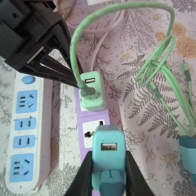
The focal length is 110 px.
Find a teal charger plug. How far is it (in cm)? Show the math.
Pixel: (108, 149)
Endpoints: (92, 160), (125, 160)
Apparent size = 125 − 92 = 33 px
True size ≈ 2.4 cm
Distance = focal length × true size ÷ apparent size = 110 × 2.4 ÷ 33 = 8.0 cm
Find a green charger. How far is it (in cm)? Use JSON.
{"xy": [96, 104], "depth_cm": 12.3}
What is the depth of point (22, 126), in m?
0.17
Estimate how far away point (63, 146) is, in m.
0.19
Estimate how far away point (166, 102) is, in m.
0.20
